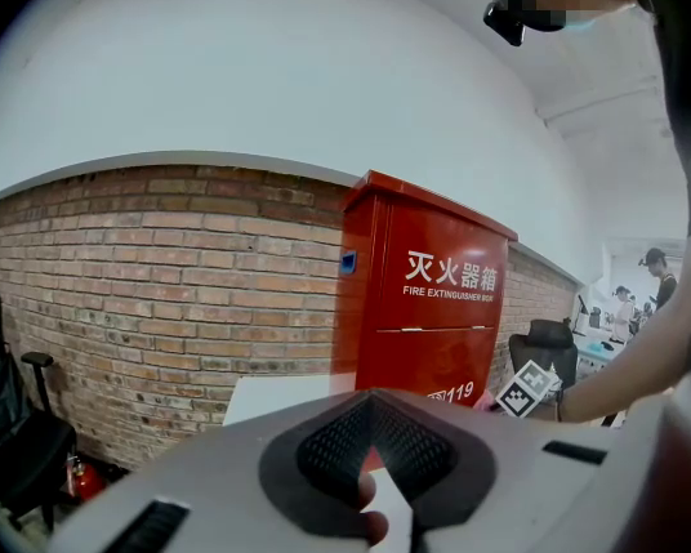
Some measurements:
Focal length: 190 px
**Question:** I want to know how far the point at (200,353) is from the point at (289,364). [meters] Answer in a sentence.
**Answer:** The point at (200,353) and the point at (289,364) are 0.312 meters apart.

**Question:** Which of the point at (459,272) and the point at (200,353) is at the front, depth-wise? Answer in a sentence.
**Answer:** Measured from the camera, the closer of the point at (459,272) and the point at (200,353) is the point at (459,272).

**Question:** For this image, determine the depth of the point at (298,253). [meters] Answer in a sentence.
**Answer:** As far as I can tell, the point at (298,253) is 0.653 meters from the camera.

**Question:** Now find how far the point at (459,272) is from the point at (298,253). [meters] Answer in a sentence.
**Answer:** The actual distance between the point at (298,253) and the point at (459,272) is close to 0.502 meters.

